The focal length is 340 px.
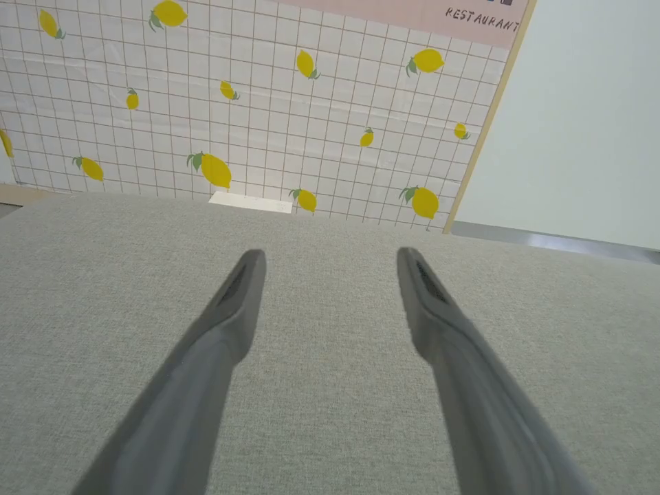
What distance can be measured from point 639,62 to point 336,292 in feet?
4.11

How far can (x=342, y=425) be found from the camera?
0.690 feet

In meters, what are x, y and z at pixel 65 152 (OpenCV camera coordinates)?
(-0.727, -0.260, 0.877)

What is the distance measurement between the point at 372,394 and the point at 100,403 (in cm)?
16.9

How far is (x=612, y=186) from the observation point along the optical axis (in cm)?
117.6

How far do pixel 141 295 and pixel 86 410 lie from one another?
0.327ft

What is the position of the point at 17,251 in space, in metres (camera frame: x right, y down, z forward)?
(-0.293, 0.005, 0.298)

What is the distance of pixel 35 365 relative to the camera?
8.17 inches

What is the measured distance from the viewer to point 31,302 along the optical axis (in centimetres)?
24.9

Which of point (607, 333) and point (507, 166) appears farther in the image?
point (507, 166)

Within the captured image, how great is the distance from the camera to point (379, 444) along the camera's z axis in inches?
8.05

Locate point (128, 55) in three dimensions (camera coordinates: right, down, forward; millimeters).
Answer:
(-477, -455, 753)

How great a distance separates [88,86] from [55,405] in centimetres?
88.9

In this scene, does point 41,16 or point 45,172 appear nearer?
point 41,16

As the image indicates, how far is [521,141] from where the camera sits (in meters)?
1.08

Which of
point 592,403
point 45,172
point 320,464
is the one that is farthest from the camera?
point 45,172

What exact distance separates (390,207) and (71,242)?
0.81m

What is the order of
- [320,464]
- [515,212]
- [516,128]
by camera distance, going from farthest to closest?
[515,212] → [516,128] → [320,464]

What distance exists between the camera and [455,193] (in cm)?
97.1

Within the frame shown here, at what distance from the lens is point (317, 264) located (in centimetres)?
35.0

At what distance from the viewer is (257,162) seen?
0.91m

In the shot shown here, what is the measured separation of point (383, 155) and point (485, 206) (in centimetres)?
51.2

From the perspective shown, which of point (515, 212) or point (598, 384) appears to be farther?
point (515, 212)
